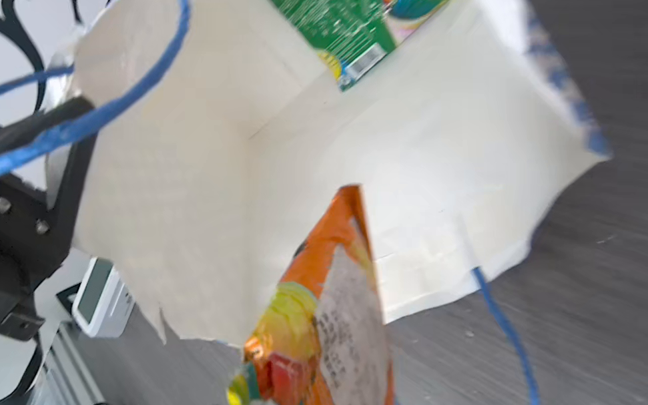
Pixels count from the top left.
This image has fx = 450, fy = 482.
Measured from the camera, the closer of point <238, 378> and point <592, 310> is point <238, 378>.
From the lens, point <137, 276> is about 291mm away.
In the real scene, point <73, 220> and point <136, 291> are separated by 75mm, point to point.
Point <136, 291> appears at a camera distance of 282mm.
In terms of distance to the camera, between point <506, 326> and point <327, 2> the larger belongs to point <327, 2>.
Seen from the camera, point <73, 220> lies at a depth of 224mm.
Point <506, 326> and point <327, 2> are 289mm apart.
